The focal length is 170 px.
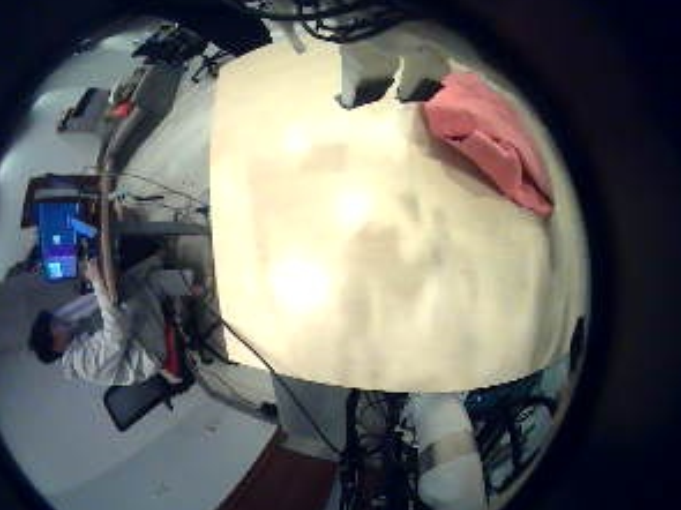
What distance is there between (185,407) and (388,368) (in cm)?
208.1

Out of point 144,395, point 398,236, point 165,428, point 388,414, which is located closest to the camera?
point 398,236

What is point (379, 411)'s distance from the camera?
0.352 m

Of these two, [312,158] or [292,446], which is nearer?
[312,158]

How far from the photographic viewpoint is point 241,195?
255 millimetres

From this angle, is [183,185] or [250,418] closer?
[250,418]

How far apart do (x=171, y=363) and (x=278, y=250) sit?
1208 mm

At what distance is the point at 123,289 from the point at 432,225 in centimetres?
124.4

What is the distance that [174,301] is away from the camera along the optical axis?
41.86 inches

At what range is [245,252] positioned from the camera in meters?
0.256

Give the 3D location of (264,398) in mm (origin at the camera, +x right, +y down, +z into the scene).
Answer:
(-559, 1202, 1031)

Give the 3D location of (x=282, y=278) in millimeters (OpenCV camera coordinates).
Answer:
(-85, 34, 249)

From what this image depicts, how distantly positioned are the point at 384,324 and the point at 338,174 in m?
0.213

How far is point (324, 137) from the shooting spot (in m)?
0.238

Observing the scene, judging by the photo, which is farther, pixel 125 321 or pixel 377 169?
pixel 125 321

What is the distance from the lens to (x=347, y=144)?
235 mm

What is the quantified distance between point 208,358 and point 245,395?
0.499m

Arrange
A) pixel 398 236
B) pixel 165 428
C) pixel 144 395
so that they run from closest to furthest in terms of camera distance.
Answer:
pixel 398 236 → pixel 144 395 → pixel 165 428

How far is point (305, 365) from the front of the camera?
247mm

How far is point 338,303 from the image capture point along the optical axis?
0.240 m

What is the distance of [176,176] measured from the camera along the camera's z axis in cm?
115.2

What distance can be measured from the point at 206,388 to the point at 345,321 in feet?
6.870

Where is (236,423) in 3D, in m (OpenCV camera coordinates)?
(-0.798, 1.493, 0.864)
